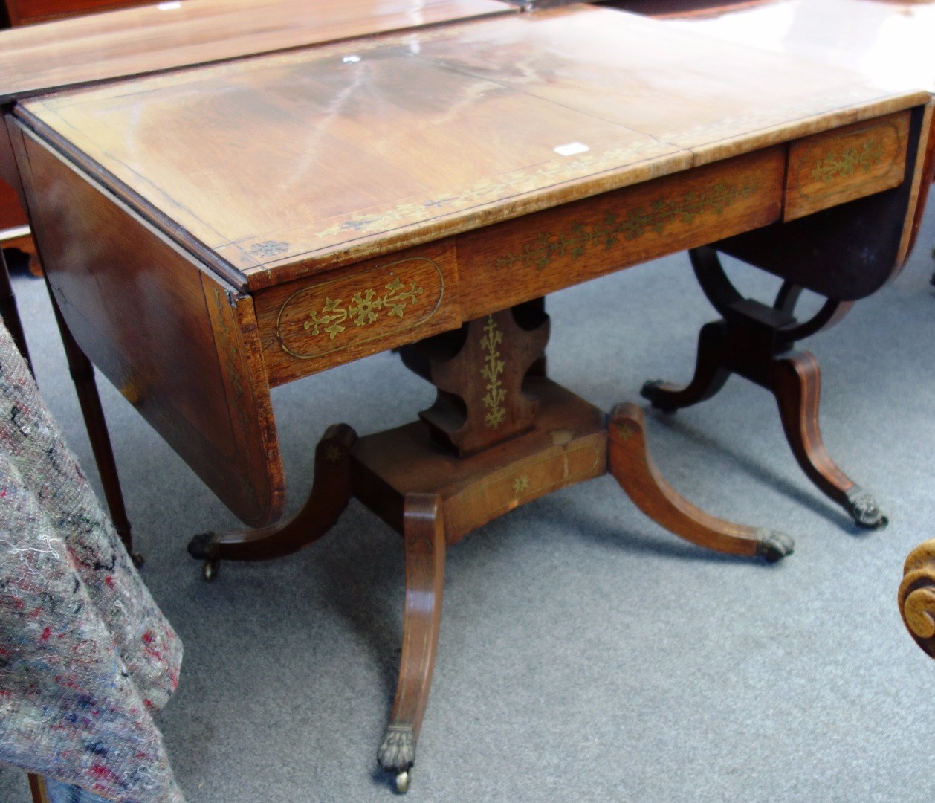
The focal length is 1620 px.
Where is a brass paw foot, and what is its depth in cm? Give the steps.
Position in the image: (398, 755)
Edge pixels: (398, 726), (400, 792)
Size in pixels = √((400 − 398)² + (792 − 726)²) = 66 px
Real size ≈ 8.1 cm
Depth = focal length × real size / size in pixels = 1620 × 8.1 / 66 = 198.8 cm
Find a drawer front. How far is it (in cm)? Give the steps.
Position in the image: (617, 231)
Edge pixels: (463, 279), (783, 178)
Size in pixels = √((783 − 463)² + (279 − 178)²) = 336 px
Real size ≈ 38.0 cm
Depth = focal length × real size / size in pixels = 1620 × 38.0 / 336 = 183.2 cm
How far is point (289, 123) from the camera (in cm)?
191.3
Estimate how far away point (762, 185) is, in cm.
191.9
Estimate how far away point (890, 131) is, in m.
1.987
